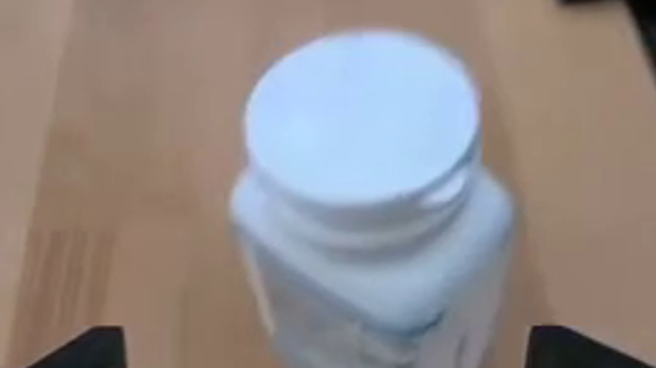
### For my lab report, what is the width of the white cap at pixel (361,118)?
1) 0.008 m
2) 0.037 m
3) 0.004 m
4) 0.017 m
2) 0.037 m

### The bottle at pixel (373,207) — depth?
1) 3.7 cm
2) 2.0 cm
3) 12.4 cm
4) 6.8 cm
3) 12.4 cm

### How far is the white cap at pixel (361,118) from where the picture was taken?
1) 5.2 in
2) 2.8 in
1) 5.2 in

